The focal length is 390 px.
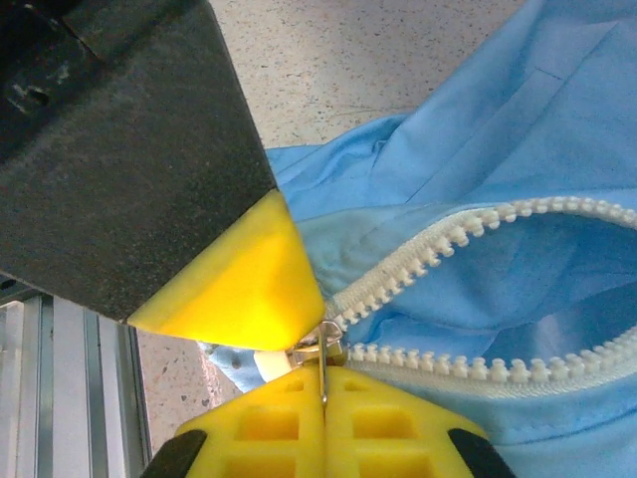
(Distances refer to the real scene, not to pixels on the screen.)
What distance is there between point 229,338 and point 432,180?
0.190 m

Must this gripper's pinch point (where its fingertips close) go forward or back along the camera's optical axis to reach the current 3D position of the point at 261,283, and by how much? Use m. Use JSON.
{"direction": "back", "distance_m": 0.019}

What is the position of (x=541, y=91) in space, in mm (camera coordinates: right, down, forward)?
(133, -91, 232)

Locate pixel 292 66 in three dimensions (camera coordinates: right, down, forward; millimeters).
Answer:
(-23, -146, 320)

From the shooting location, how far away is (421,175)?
0.803 ft

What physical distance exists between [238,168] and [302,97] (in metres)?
0.258

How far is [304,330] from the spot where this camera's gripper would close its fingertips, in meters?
0.015

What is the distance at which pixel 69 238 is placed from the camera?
0.057 m

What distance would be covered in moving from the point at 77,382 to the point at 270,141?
19.6cm

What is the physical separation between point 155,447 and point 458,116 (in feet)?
0.856

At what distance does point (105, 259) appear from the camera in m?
0.060

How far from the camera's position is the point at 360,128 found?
0.861ft

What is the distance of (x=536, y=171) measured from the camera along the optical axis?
0.662 feet

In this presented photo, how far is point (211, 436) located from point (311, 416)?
17 mm

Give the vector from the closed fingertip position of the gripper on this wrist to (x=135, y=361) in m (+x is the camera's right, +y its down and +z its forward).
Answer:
(-0.107, 0.034, 0.129)

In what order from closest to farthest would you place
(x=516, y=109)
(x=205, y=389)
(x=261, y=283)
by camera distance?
(x=261, y=283)
(x=205, y=389)
(x=516, y=109)

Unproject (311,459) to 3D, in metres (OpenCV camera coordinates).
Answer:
(-0.001, 0.031, 0.056)

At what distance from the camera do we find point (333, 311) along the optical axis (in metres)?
0.111

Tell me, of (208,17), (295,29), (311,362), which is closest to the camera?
(208,17)

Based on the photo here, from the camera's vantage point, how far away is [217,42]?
2.16 inches

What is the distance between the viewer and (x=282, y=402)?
7.3 cm

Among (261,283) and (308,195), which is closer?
(261,283)

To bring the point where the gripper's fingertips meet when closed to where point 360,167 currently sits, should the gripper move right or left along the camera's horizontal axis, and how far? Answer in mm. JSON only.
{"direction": "right", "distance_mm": 25}

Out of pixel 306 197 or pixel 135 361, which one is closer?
pixel 135 361

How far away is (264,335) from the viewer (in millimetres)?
85

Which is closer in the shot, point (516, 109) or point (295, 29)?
point (516, 109)

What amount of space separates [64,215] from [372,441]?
0.057 metres
